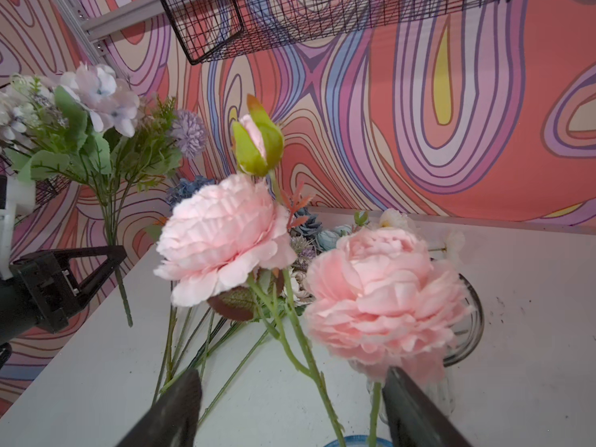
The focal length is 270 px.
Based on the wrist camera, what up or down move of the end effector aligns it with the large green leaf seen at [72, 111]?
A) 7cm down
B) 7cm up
B) 7cm up
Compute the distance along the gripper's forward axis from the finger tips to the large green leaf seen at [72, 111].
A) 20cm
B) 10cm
A) 20cm
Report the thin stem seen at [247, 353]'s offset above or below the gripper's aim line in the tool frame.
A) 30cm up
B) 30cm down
B) 30cm down
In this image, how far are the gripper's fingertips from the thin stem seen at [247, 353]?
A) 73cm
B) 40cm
B) 40cm
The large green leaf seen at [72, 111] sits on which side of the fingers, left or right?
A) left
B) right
A) left
